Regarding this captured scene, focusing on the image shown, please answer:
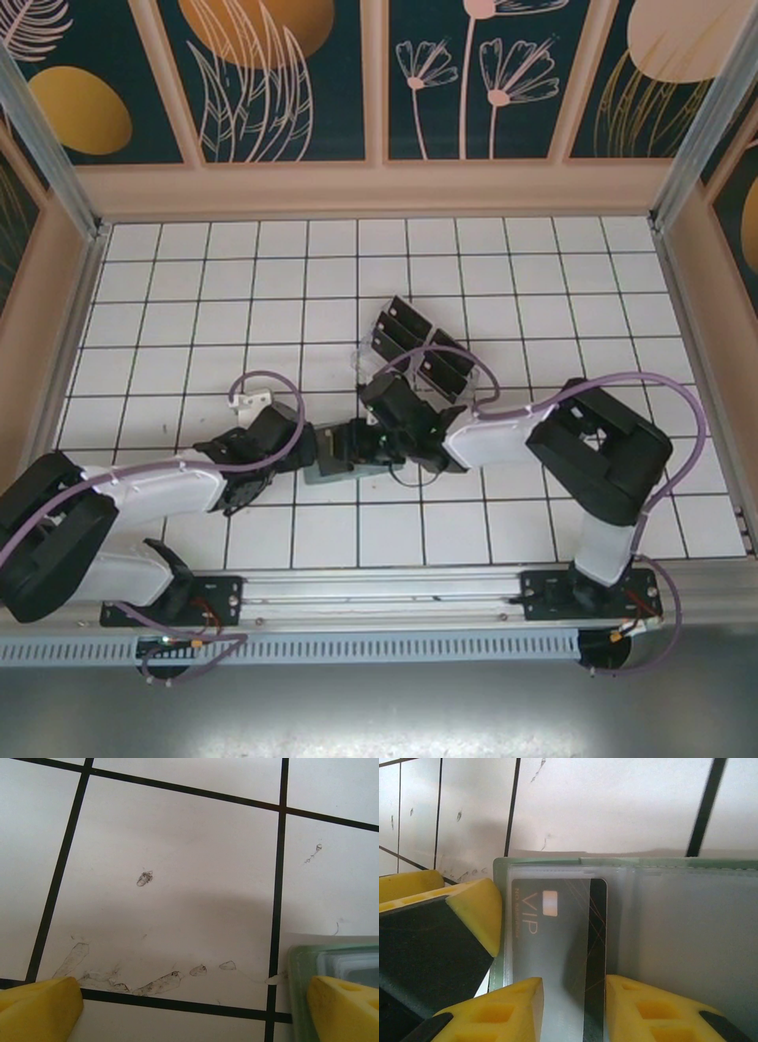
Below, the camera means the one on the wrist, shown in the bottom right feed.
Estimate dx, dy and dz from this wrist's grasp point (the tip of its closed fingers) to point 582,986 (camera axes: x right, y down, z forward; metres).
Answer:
(0.004, 0.003, 0.010)

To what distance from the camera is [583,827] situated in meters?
0.103

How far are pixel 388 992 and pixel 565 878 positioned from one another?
78mm

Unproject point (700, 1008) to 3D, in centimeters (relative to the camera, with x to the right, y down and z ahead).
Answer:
(3.7, 2.9, 6.4)

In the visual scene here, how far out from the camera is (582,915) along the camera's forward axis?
10.1 cm

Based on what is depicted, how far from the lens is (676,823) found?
0.260 ft

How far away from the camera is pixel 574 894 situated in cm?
10.3

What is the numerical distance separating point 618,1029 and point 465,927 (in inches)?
2.70

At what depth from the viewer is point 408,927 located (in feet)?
0.264

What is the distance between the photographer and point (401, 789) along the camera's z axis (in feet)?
0.804

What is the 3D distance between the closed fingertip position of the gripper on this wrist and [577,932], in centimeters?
2.3

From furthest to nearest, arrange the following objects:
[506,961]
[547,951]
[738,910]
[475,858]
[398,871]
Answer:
[398,871]
[475,858]
[506,961]
[547,951]
[738,910]

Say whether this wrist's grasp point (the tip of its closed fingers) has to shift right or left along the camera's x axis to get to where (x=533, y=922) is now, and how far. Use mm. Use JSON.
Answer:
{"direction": "left", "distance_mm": 20}

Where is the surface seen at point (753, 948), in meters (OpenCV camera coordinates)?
(0.054, 0.013, 0.068)

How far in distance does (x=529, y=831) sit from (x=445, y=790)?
0.108 meters

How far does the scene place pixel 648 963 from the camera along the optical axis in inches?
3.43

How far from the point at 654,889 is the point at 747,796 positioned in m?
0.037

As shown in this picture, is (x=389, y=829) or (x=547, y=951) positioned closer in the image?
(x=547, y=951)

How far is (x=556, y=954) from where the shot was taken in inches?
4.36

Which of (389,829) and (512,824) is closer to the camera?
(512,824)

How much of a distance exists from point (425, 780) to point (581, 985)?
0.732 feet

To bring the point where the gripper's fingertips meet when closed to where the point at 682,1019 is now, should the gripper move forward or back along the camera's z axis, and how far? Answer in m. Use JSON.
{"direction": "back", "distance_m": 0.033}

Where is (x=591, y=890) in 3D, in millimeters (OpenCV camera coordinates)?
(10, -5, 98)

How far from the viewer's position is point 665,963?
0.084 m

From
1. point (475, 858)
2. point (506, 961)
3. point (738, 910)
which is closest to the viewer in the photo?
point (738, 910)

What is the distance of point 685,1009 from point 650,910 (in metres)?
0.034

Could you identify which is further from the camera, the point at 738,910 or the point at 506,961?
the point at 506,961
